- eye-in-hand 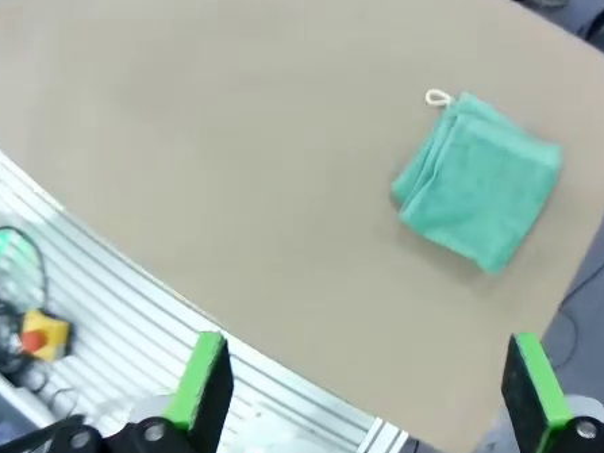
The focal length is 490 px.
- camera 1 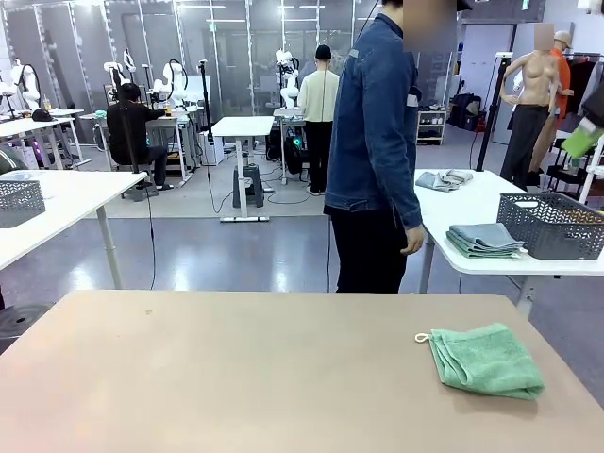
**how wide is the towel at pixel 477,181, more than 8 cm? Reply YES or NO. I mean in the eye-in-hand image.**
YES.

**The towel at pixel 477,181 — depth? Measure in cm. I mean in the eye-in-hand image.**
60.7 cm.

